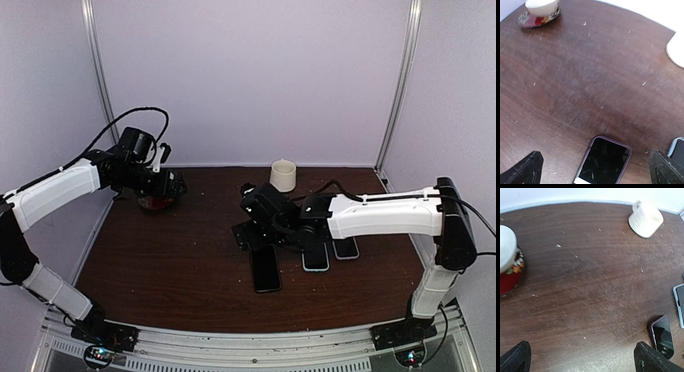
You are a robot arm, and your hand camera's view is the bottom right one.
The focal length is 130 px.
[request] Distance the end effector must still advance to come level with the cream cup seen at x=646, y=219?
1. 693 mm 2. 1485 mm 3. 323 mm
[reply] 3
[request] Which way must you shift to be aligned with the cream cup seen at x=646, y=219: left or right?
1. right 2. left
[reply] 1
